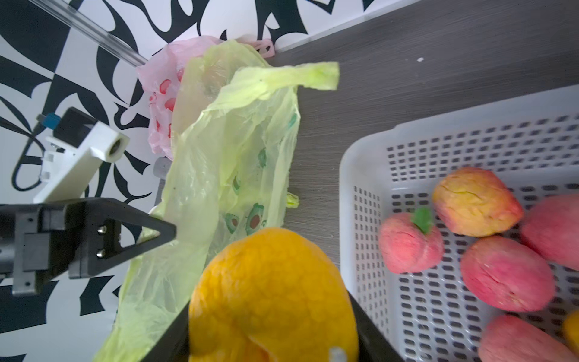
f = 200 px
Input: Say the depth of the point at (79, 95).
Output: About 562 millimeters from the camera.
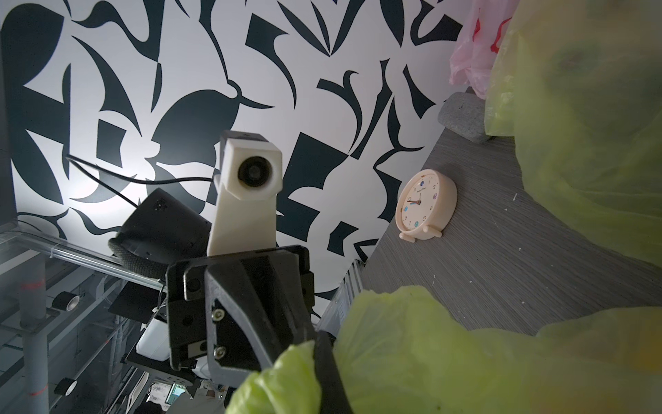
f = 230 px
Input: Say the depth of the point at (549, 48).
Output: About 267 millimeters from the camera.
